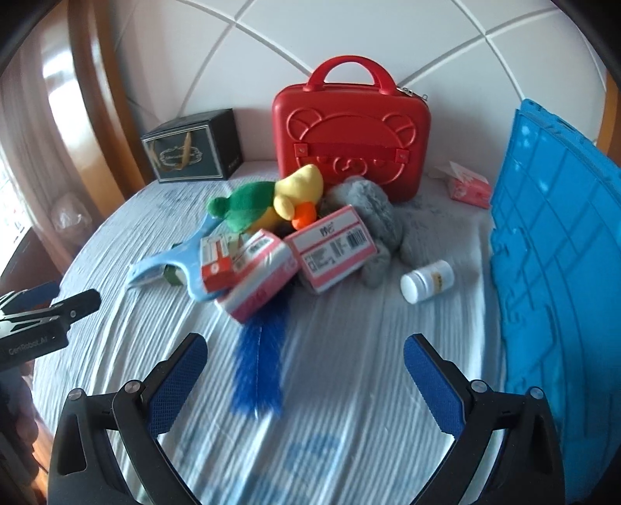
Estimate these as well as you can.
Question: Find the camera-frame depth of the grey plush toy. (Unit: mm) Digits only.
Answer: 329

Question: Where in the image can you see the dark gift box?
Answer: (x=194, y=152)

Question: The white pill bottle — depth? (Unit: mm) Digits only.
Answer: 292

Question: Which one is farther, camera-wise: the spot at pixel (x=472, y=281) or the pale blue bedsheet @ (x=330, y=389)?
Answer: spot at pixel (x=472, y=281)

